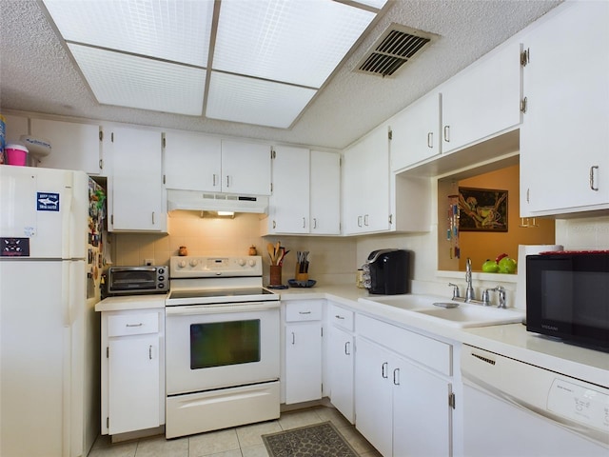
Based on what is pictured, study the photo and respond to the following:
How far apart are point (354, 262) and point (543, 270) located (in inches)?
89.5

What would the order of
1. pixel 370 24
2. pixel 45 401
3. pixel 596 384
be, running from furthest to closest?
pixel 45 401 → pixel 370 24 → pixel 596 384

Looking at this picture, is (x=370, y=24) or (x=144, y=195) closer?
(x=370, y=24)

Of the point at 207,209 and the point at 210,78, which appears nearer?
the point at 210,78

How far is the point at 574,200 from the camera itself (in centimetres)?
123

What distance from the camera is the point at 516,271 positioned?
1854 millimetres

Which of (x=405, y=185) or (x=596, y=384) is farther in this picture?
(x=405, y=185)

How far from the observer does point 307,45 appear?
1516mm

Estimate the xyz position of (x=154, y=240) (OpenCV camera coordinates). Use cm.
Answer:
(-129, 10, 279)

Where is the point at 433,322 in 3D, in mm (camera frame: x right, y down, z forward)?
(590, 429, 1479)

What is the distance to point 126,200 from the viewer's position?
2.45m

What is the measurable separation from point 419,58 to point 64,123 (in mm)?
2414

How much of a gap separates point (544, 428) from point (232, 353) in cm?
188

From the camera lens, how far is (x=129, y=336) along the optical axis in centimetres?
214

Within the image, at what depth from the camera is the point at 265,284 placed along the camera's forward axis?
122 inches

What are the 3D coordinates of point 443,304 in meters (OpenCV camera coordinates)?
(0.86, 0.47, 1.99)

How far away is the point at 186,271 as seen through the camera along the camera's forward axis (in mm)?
2771

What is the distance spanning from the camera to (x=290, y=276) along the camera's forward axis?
3.20 meters

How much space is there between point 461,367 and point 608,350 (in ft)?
1.54

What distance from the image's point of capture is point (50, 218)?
182 centimetres

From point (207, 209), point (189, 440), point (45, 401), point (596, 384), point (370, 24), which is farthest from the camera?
point (207, 209)

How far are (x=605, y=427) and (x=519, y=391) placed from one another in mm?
238

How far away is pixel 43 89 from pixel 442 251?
2.80 m
